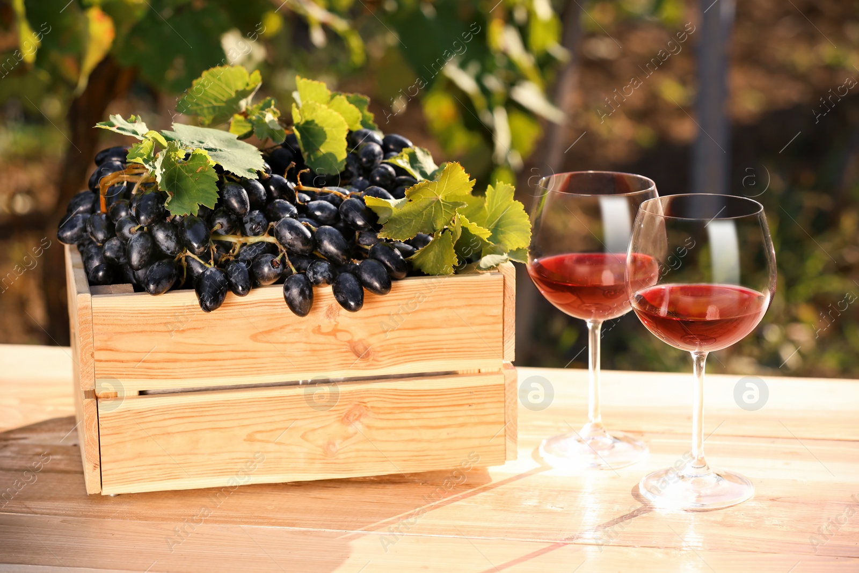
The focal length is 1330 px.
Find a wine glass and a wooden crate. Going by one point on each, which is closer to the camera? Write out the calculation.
Wine glass: at (698, 312), depth ≈ 85.5 cm
Wooden crate: at (292, 384), depth ≈ 94.0 cm
Depths: 85.5 < 94.0
Closer: wine glass
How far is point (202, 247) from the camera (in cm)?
89.4
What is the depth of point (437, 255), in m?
0.914
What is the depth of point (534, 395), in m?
1.091
